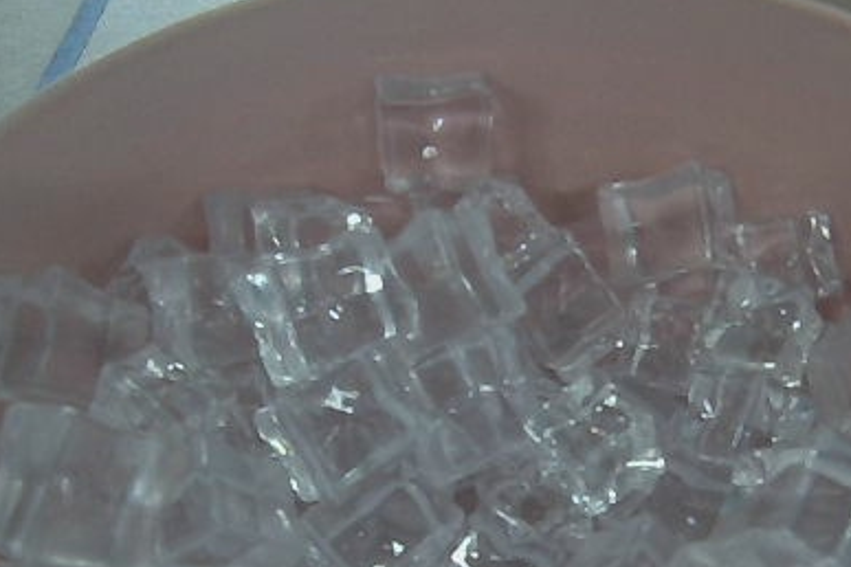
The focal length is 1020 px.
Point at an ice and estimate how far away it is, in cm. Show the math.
Position in the image: (438, 115)
Edges: (434, 76), (437, 190)
Apparent span = √((437 - 434)² + (190 - 76)²) = 114 px
True span ≈ 2.4 cm
Depth = focal length × true span / apparent span = 1020 × 2.4 / 114 = 21.5 cm
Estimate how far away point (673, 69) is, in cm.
21.7
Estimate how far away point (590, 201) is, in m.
0.233
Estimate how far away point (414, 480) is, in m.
0.188
